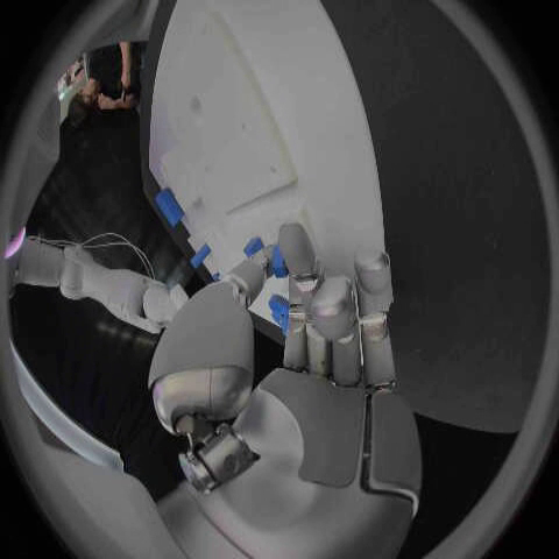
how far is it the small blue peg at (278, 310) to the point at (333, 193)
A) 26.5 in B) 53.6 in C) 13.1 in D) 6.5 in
D) 6.5 in

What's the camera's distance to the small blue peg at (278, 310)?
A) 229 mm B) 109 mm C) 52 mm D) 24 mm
A) 229 mm

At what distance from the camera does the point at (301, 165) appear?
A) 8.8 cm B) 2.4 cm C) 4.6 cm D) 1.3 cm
A) 8.8 cm

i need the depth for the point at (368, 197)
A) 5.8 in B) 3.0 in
B) 3.0 in

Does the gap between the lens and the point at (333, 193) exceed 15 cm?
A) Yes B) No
B) No

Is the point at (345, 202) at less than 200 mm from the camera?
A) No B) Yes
B) Yes

